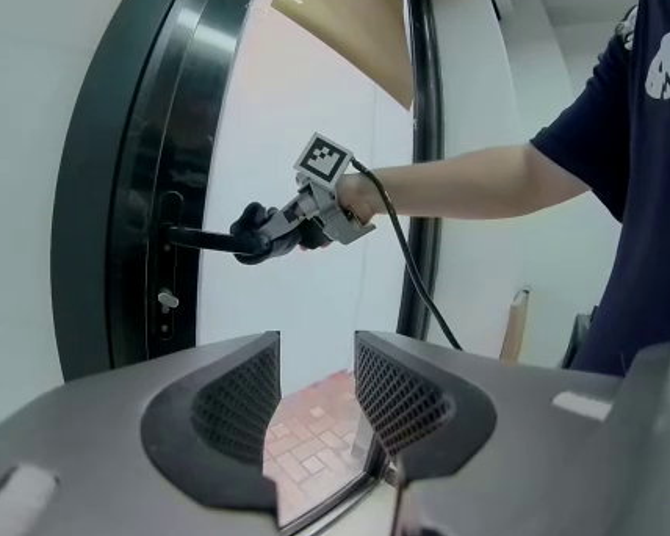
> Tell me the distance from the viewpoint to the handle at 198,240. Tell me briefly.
27.1 centimetres, roughly.
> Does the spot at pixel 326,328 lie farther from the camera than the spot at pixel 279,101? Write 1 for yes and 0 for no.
1
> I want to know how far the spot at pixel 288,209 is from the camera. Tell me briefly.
Its depth is about 32.7 centimetres.
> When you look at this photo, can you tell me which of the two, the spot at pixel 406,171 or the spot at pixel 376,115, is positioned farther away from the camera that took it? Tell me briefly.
The spot at pixel 376,115 is deeper.
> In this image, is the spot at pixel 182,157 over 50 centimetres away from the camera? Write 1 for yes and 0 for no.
0
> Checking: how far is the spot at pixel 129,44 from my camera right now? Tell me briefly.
It's roughly 13.7 centimetres from the lens.
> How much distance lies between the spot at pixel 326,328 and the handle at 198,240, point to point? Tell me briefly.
roughly 38.5 centimetres
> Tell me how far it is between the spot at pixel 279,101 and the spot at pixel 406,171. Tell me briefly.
27.6 centimetres or so.
